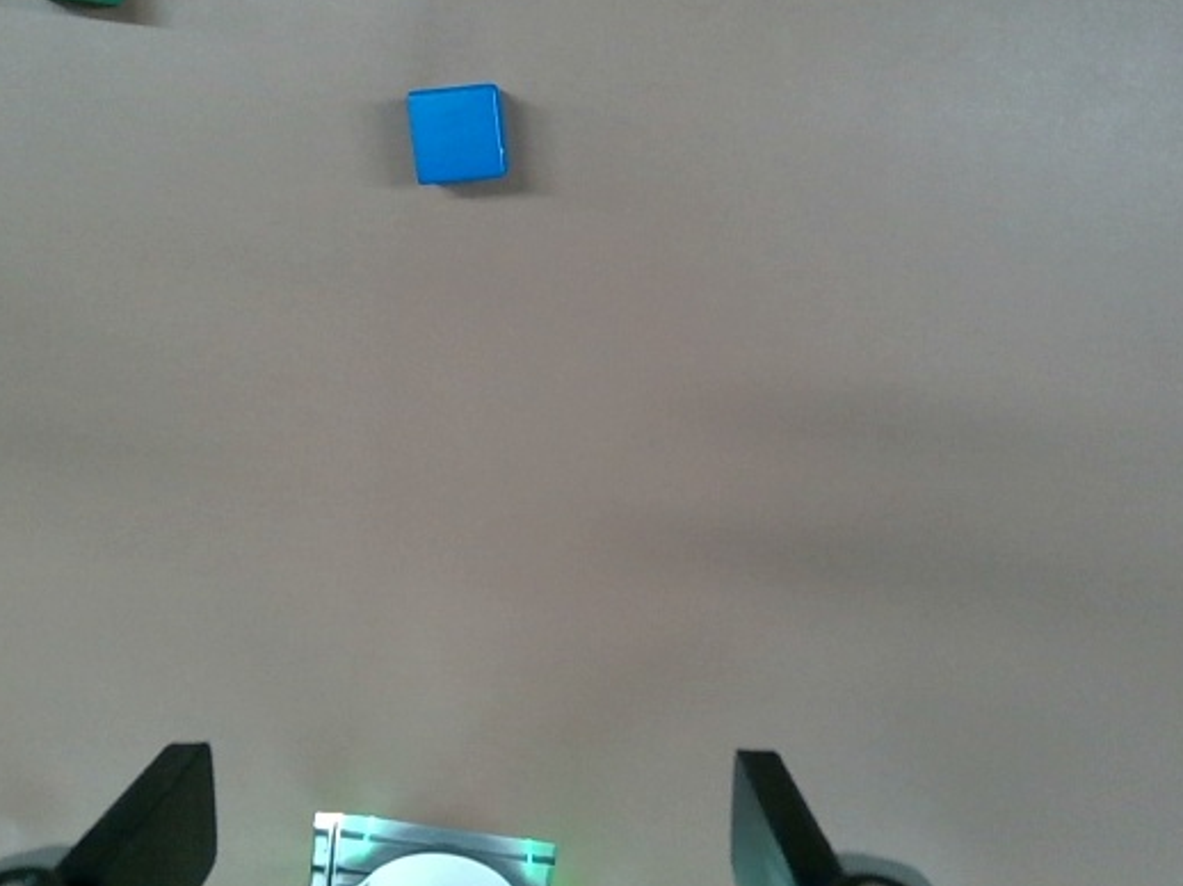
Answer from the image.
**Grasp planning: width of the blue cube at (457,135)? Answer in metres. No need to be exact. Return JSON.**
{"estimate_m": 0.05}

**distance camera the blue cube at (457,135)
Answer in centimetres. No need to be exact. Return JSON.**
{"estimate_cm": 49}

